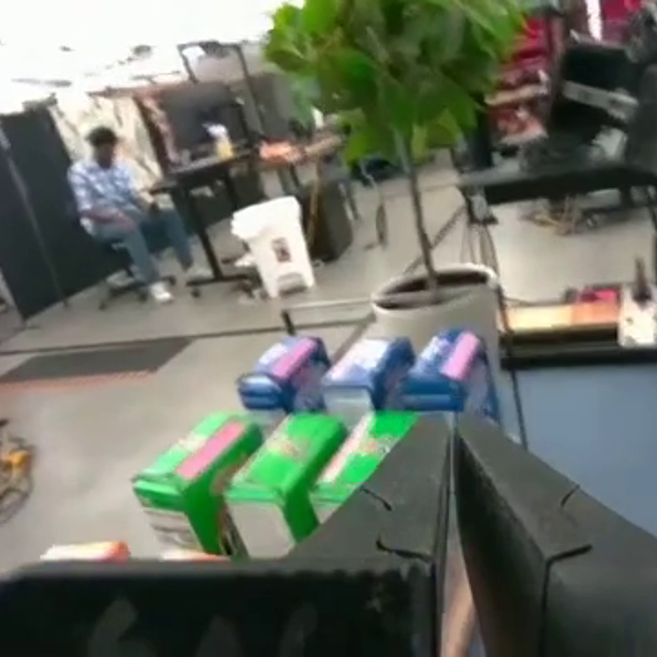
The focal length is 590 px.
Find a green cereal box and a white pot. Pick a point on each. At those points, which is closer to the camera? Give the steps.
Green cereal box: pixel (181, 484), depth ~ 32.7 cm
White pot: pixel (413, 318), depth ~ 56.0 cm
Depths: 32.7 < 56.0
Closer to the camera: green cereal box
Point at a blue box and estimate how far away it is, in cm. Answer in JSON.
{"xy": [278, 389], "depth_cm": 42.2}
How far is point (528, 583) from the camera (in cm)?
6.3
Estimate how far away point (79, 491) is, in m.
2.28
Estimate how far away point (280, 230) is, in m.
3.76
